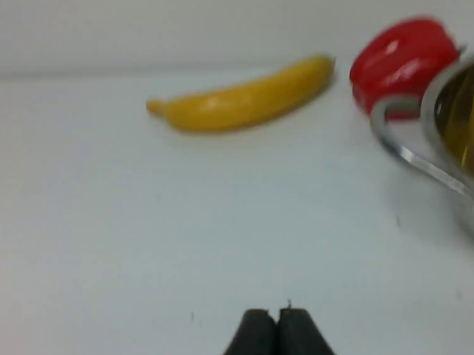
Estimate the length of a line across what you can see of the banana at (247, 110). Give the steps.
Physical size ~ 3.7 cm
Endpoints: (240, 83), (251, 126)
Apparent size = sqrt((251 - 240)**2 + (126 - 83)**2) = 44 px
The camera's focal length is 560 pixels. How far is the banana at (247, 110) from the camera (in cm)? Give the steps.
Depth = focal length * physical size / apparent size = 560 * 3.7 / 44 = 47.1 cm
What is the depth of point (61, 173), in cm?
44.4
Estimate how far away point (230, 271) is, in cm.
34.0
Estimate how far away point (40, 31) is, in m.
0.580
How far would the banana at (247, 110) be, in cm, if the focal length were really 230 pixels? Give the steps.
Depth = focal length * physical size / apparent size = 230 * 3.7 / 44 = 19.3 cm
